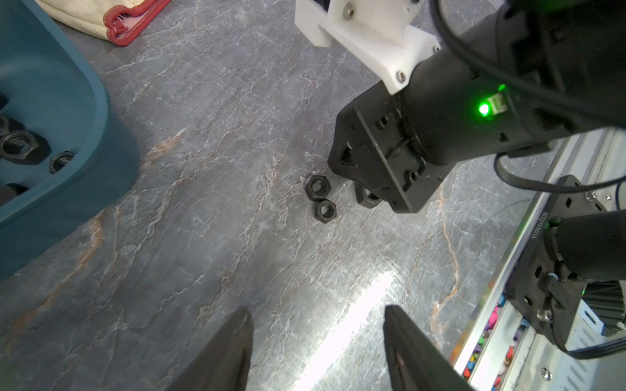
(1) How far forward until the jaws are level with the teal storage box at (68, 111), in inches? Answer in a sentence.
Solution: The axial distance from the jaws to the teal storage box at (68, 111) is 4.8 in.
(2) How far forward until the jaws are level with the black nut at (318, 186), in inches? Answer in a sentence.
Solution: The axial distance from the jaws to the black nut at (318, 186) is 4.9 in.
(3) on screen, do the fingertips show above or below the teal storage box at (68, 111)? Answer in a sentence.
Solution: In the shot, the fingertips are below the teal storage box at (68, 111).
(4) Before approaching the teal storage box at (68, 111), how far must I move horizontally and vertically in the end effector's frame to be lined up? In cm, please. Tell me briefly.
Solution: You'd move 19.9 cm left and 6.3 cm up.
